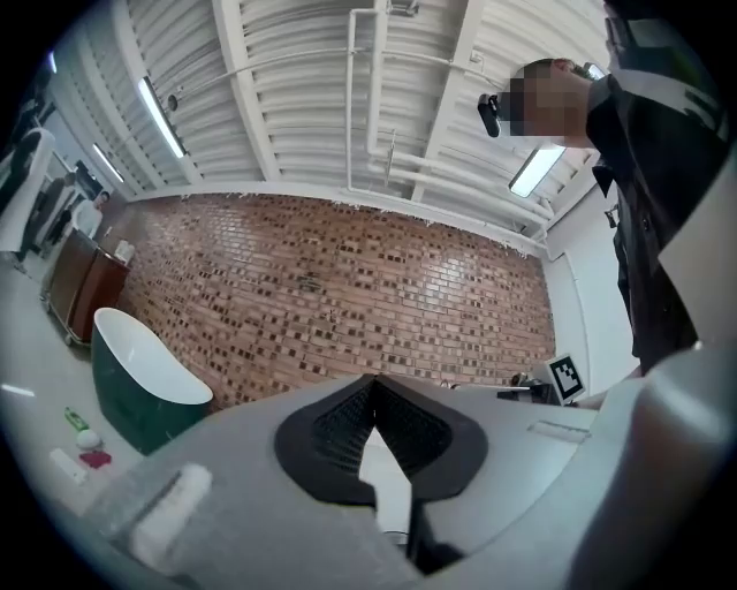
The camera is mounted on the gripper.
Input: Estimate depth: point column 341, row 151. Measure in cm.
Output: 152.8
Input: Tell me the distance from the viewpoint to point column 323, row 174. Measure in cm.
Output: 182.3
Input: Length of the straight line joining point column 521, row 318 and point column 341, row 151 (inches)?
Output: 95.2
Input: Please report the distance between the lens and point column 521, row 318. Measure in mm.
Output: 1294
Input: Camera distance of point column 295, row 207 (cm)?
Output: 157.8
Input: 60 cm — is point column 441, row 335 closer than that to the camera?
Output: no
